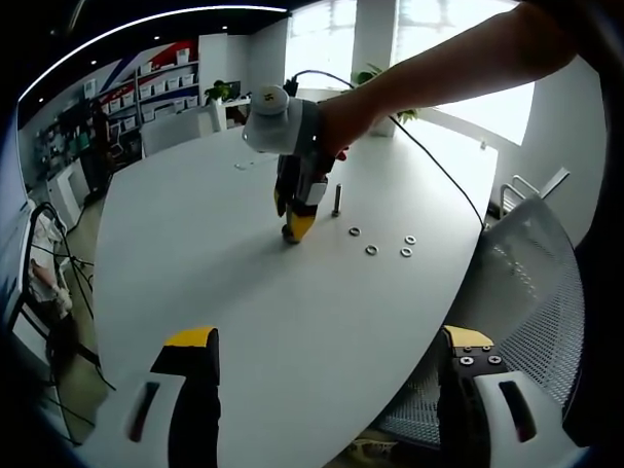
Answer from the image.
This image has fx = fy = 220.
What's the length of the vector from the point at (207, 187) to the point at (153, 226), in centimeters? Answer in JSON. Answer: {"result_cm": 17.0}
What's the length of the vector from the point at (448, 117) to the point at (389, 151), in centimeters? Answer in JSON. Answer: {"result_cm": 210.7}
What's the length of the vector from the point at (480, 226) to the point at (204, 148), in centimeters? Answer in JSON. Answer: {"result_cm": 96.6}
